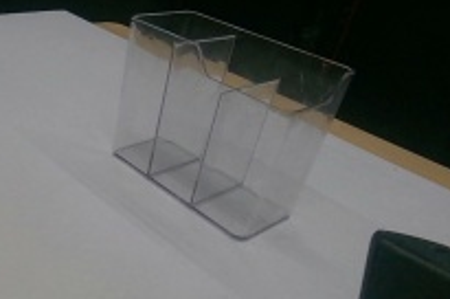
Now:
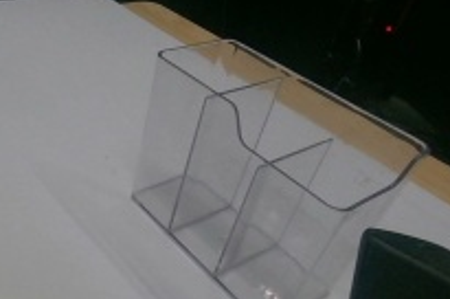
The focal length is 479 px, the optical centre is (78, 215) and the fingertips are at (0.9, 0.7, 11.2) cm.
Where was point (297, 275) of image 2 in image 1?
[261, 204]
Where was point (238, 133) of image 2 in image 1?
[203, 69]
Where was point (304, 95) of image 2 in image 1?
[256, 46]
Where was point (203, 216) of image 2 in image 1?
[176, 165]
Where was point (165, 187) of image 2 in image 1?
[141, 147]
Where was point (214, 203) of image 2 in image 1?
[184, 157]
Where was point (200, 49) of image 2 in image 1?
[167, 18]
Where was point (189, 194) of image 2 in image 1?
[162, 150]
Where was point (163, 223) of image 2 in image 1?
[142, 170]
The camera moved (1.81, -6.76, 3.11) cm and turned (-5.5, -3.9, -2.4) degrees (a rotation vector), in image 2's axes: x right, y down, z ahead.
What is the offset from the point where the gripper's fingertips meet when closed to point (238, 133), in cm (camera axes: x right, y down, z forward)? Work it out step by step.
Match in image 1: (203, 69)
Lens distortion: small
Corrected for the turn = (203, 69) rotated by (5.5, 3.9, 2.4) degrees = (251, 20)
Disparity in y = 20 - 133 = -113 px
Pixels from centre = 20 - 215 = -195 px
Depth = (focal length * move down - pixels from centre * move ahead) / disparity = (479 * (-6.76) - (-195) * 3.11) / (-113) = (-3238.04 - (-606.45)) / (-113) = -2631.59 / (-113) = 23.3 cm
Right of the camera = (x - centre x) * depth / focal length = (238 - 78) * 23.3 / 479 = 7.8 cm
Down from the camera = (y - centre y) * depth / focal length = (133 - 215) * 23.3 / 479 = -4.0 cm
From the fingertips = (right, down, depth) - fingertips = (7.8, -4.0, 23.3) - (0.9, 0.7, 11.2) = (6.9, -4.7, 12.1) cm
Between the fingers? no
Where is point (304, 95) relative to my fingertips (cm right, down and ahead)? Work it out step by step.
Match in image 1: (256, 46)
Lens distortion: small
Corrected for the turn = (256, 46) rotated by (5.5, 3.9, 2.4) degrees = (311, -5)
Disparity in y = -5 - 95 = -100 px
Pixels from centre = -5 - 215 = -220 px
Depth = (focal length * move down - pixels from centre * move ahead) / disparity = (479 * (-6.76) - (-220) * 3.11) / (-100) = (-3238.04 - (-684.2)) / (-100) = -2553.84 / (-100) = 25.5 cm
Right of the camera = (x - centre x) * depth / focal length = (304 - 78) * 25.5 / 479 = 12.0 cm
Down from the camera = (y - centre y) * depth / focal length = (95 - 215) * 25.5 / 479 = -6.4 cm
From the fingertips = (right, down, depth) - fingertips = (12.0, -6.4, 25.5) - (0.9, 0.7, 11.2) = (11.1, -7.1, 14.3) cm
Between the fingers? no
